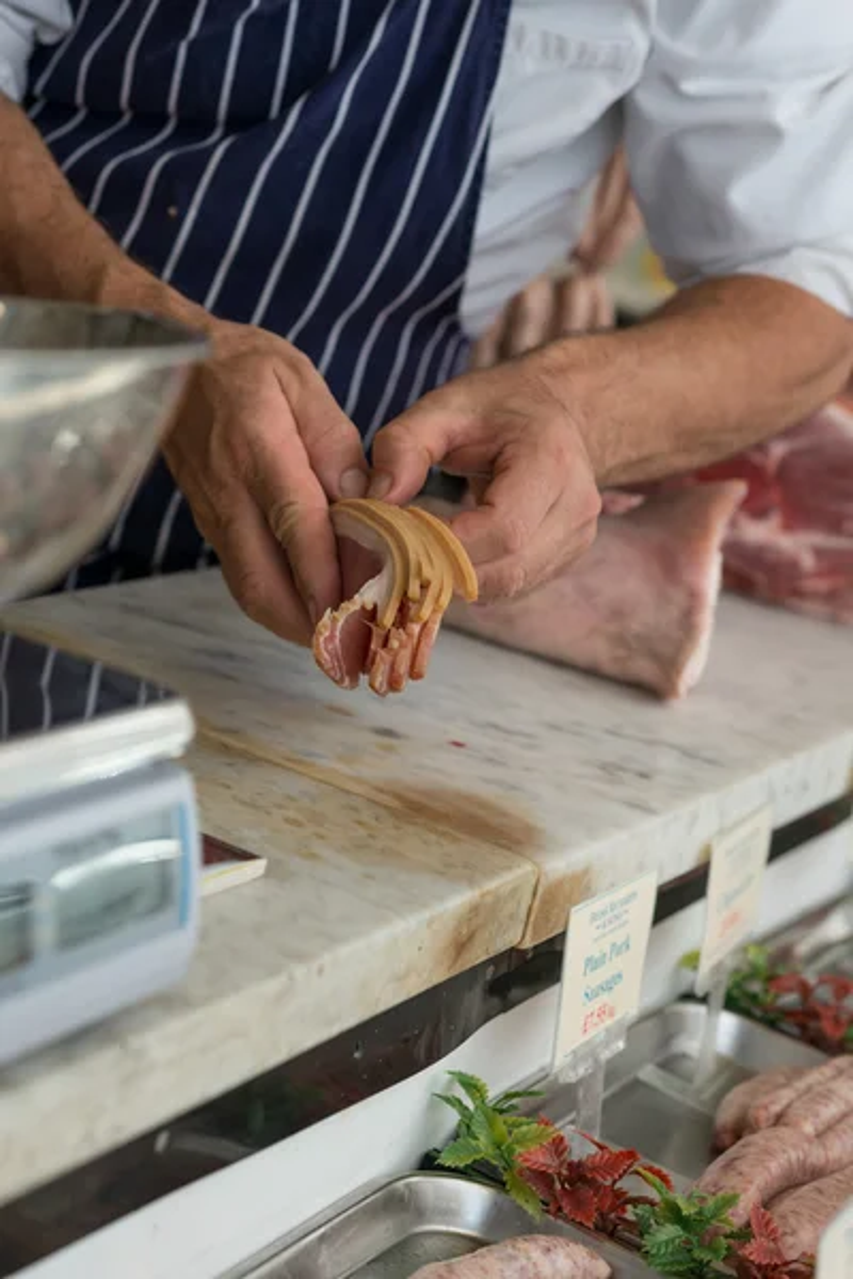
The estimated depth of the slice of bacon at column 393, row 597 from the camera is 1.5 metres.
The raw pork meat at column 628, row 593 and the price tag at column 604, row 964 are 0.4 metres apart.
